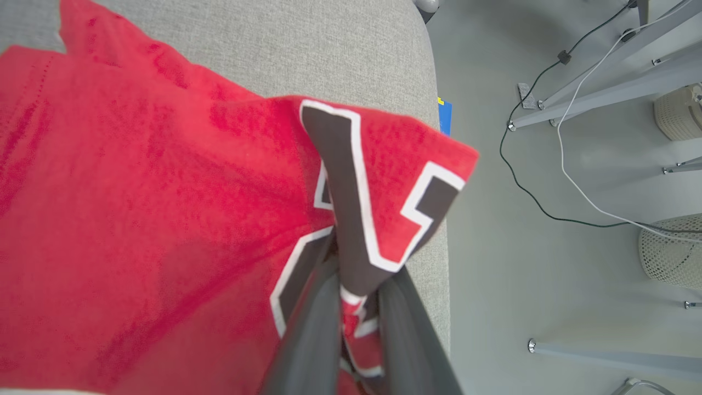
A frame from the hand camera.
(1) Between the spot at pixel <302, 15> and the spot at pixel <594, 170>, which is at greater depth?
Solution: The spot at pixel <594, 170>
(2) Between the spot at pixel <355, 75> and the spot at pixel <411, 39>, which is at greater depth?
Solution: The spot at pixel <411, 39>
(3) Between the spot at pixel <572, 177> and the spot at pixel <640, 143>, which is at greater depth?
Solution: The spot at pixel <640, 143>
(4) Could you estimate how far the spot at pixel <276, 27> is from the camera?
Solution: ~7.9 in
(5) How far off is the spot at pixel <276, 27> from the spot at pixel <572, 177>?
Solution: ~53.3 in
